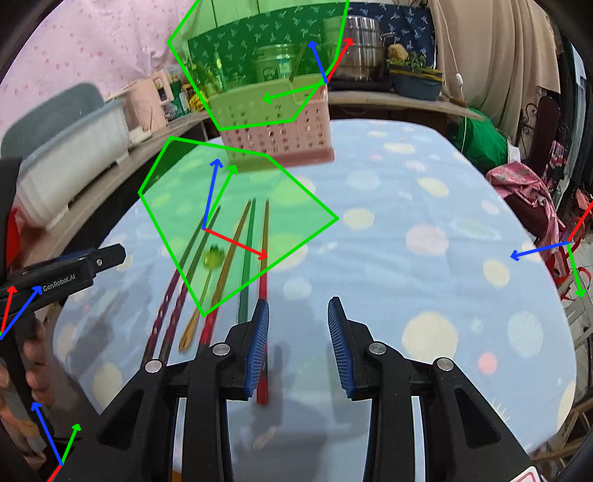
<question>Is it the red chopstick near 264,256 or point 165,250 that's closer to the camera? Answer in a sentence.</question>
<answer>Pretty sure it's the red chopstick near 264,256.</answer>
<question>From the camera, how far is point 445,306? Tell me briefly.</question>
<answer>Somewhere near 15.9 cm.</answer>
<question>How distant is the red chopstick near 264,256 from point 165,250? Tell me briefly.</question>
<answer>Roughly 14.5 cm.</answer>
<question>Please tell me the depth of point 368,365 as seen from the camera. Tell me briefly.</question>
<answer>Depth: 7.2 cm.</answer>
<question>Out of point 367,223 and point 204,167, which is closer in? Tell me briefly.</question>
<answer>Point 367,223, I think.</answer>
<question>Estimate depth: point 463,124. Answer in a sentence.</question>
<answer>That's 69.9 cm.</answer>
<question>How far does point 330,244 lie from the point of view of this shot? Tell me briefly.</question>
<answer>22.9 cm.</answer>
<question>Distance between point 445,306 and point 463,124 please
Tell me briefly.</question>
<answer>Estimated: 100.7 cm.</answer>
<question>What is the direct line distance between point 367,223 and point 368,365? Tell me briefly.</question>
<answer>19.1 cm</answer>
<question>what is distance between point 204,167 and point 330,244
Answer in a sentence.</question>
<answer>It's about 35.9 cm.</answer>
